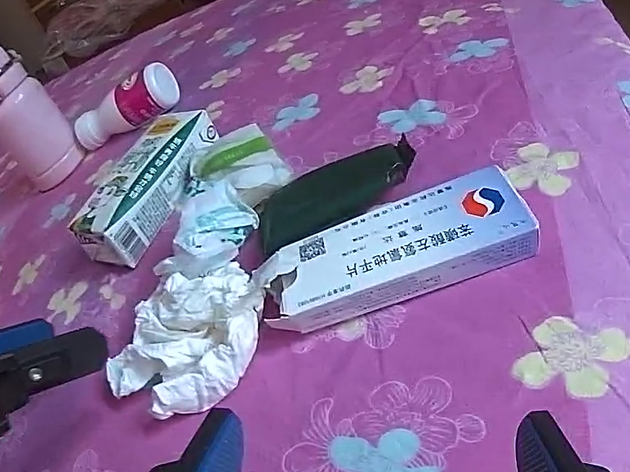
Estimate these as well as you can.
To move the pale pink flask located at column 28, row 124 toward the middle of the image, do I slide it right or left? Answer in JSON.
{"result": "right"}

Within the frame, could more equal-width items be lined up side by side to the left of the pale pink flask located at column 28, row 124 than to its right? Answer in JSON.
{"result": "no"}

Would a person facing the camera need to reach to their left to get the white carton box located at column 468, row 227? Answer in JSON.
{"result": "yes"}

